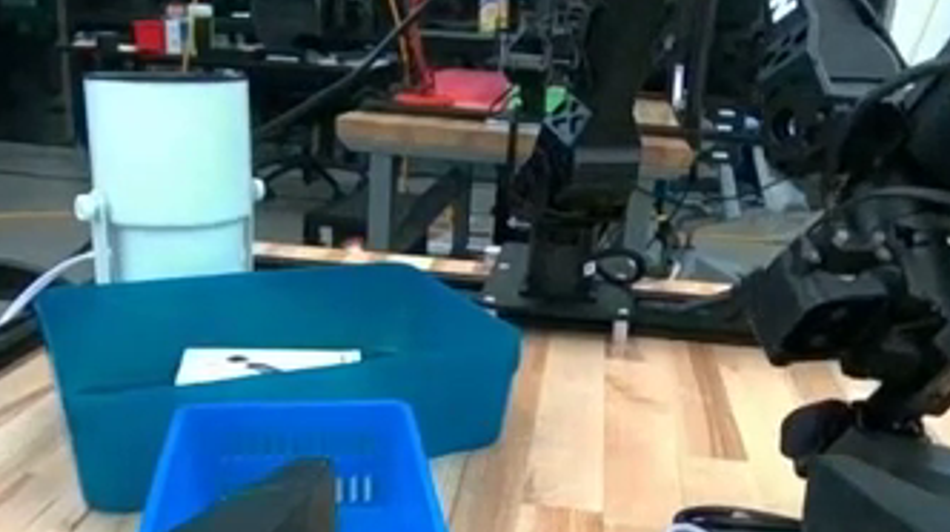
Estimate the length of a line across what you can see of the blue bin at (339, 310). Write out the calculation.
True span ~ 25.5 cm
Opposite edges: (64, 405), (506, 324)
Span in the image = sqrt((506 - 64)**2 + (405 - 324)**2) = 449 px
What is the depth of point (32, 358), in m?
0.65
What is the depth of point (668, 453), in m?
0.57
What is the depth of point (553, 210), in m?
0.75
